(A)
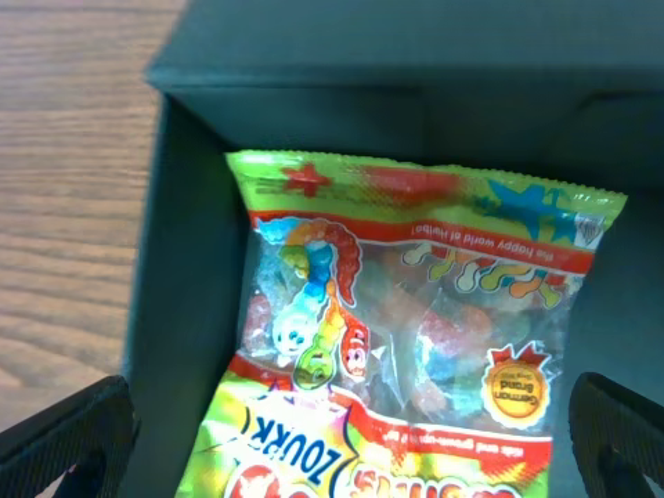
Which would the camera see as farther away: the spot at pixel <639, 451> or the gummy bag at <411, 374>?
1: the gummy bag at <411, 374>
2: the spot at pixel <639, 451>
1

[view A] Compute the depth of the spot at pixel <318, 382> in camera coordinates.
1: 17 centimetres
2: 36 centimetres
1

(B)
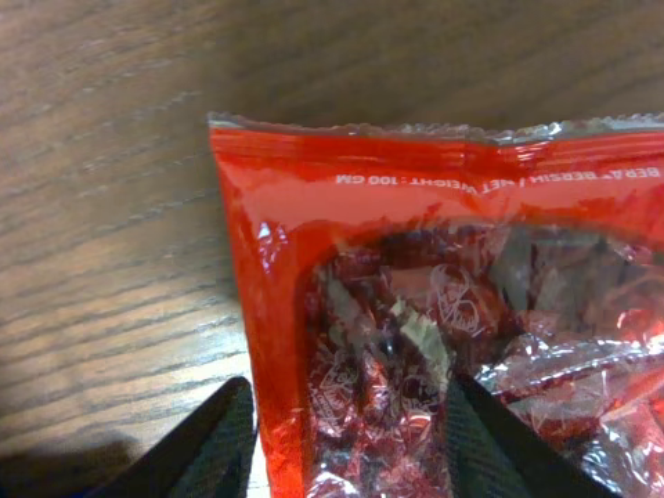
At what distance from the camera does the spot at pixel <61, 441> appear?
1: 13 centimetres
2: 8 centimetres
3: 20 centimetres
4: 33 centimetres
1

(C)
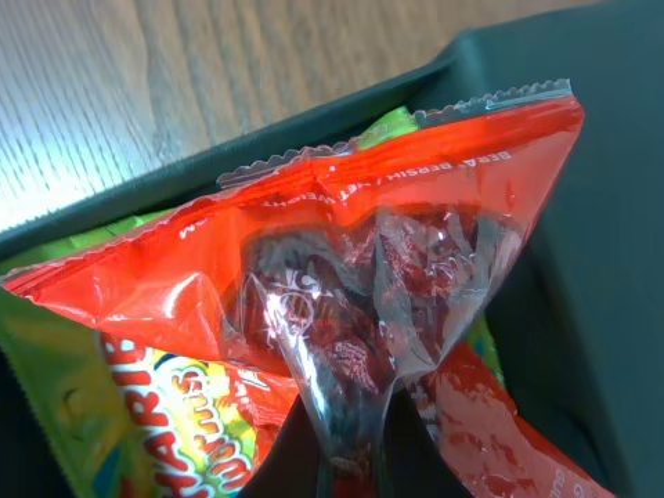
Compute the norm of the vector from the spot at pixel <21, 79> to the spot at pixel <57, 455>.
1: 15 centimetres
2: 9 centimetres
1

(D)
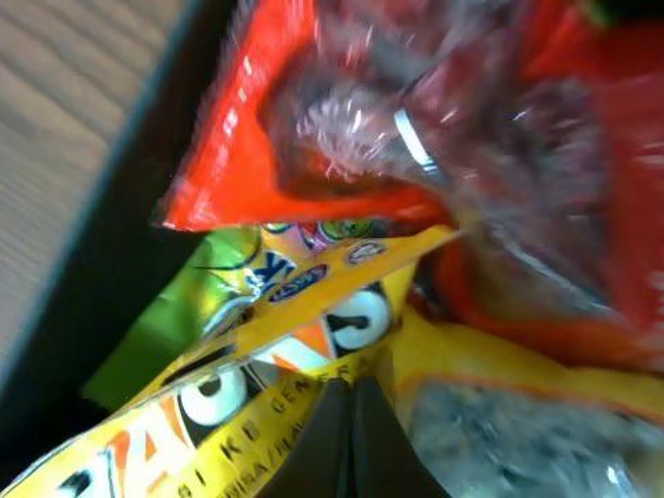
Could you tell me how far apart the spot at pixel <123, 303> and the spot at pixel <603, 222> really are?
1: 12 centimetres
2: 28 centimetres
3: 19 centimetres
1

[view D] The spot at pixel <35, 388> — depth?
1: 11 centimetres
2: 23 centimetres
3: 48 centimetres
1

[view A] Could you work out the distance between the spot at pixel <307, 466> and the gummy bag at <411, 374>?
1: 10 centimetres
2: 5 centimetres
2

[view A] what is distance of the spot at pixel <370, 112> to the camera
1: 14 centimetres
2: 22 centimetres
1

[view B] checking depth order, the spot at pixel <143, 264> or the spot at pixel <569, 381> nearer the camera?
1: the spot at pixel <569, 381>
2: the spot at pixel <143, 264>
1

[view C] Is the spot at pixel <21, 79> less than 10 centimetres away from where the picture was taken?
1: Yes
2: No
2

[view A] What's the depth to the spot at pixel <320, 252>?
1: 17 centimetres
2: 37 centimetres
1

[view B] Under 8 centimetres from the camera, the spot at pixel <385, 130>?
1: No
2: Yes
1

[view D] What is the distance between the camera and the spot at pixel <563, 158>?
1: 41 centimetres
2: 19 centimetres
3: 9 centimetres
3

